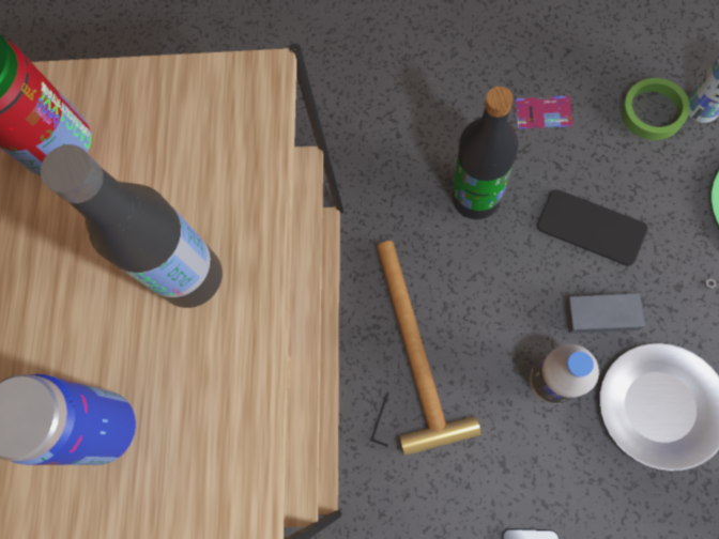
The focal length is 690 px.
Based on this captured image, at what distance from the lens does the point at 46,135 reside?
1.930 feet

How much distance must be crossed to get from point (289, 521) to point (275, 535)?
0.215 m

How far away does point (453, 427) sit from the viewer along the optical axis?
96.2 centimetres

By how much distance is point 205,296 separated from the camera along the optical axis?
0.594 m

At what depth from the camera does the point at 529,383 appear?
3.265 feet

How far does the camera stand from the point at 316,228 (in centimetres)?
84.4

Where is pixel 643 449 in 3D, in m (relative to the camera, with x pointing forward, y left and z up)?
(0.946, -0.388, -0.246)

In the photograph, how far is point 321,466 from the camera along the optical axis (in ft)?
3.186

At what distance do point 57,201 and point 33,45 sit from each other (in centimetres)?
73.8

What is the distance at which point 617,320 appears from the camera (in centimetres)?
98.1

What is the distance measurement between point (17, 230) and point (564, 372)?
2.086ft

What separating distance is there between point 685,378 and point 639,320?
0.335ft

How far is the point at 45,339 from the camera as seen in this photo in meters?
0.606

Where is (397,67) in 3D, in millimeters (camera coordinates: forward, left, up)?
(1155, -64, 339)

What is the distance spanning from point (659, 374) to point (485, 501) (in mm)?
305

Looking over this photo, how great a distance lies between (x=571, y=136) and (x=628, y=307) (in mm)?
291

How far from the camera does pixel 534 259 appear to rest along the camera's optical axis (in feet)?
3.431

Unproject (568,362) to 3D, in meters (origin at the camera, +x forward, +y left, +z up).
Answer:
(0.833, -0.252, -0.112)
